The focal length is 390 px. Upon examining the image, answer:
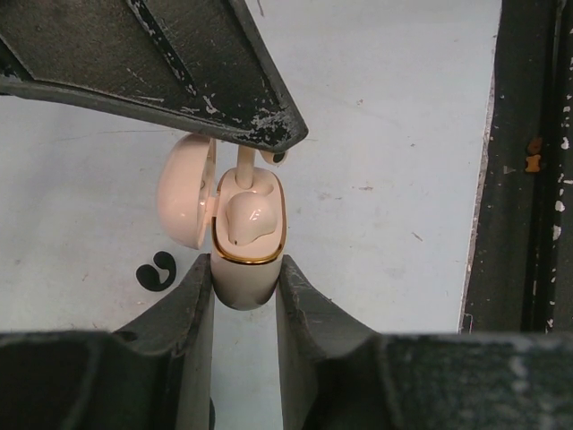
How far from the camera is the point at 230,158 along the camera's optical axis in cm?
26.3

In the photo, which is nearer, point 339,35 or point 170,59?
point 170,59

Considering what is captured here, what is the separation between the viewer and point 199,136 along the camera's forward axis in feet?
0.38

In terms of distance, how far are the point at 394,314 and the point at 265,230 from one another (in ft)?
0.40

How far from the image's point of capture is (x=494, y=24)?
0.24 meters

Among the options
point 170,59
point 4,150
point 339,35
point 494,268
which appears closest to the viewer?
point 170,59

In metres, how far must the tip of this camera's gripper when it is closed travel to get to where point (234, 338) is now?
0.09

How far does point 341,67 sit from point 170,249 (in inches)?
6.60

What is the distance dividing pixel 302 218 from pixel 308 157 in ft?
0.13

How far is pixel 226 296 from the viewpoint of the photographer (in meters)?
0.12

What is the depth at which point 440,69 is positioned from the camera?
23.8 centimetres

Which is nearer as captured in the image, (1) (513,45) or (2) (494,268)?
(2) (494,268)

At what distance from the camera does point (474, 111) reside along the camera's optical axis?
22.4cm

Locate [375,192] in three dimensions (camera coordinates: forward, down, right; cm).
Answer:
(22.7, -1.3, 5.1)

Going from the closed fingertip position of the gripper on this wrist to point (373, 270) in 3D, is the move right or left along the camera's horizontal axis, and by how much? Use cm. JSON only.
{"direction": "right", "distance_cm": 6.1}

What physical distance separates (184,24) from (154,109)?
2.3 centimetres

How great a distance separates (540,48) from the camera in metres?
0.23

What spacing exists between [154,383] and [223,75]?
0.08m

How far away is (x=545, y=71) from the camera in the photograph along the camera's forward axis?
0.23 metres

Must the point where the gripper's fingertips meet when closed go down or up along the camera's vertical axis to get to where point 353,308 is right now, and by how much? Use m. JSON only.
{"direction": "down", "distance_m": 0.032}

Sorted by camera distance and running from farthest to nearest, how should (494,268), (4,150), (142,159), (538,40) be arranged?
(4,150) > (142,159) > (538,40) > (494,268)

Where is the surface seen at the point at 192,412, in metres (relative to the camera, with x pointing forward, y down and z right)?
(0.077, 0.040, -0.019)

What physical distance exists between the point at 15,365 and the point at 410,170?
218mm

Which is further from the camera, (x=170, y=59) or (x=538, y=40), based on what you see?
(x=538, y=40)

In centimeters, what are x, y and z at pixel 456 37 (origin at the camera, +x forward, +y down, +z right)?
(24.2, -10.8, 10.3)

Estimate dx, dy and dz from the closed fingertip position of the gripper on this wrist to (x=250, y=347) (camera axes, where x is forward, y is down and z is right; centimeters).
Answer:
(7.1, 5.8, -0.7)

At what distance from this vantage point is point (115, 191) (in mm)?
288
